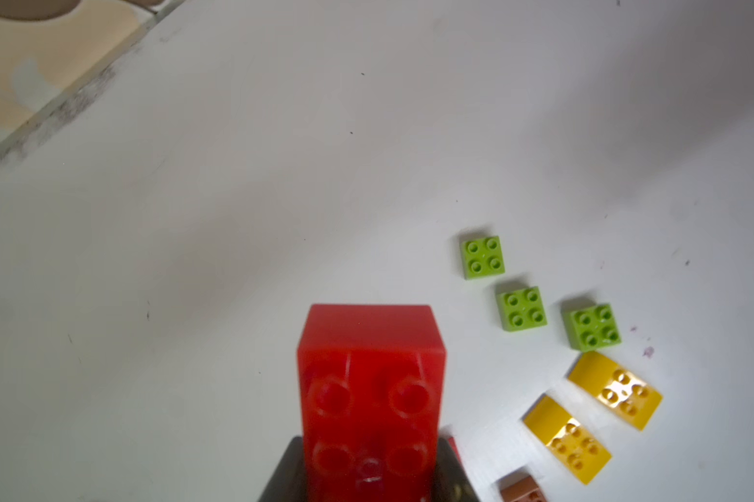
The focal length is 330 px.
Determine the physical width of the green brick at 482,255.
1.4 in
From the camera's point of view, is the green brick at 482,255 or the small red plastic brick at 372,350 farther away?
The green brick
